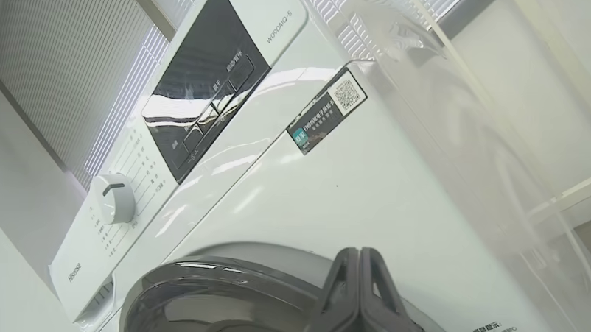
The surface at (155,129) lies at roughly 37 centimeters from the camera.
The surface at (217,10) lies at roughly 31 centimeters from the camera.
The surface at (585,162) lies at roughly 96 centimeters from the camera.
The surface at (263,3) lies at roughly 27 centimeters from the camera.
The surface at (124,181) lies at roughly 42 centimeters from the camera.
The surface at (114,193) lies at roughly 41 centimeters from the camera.
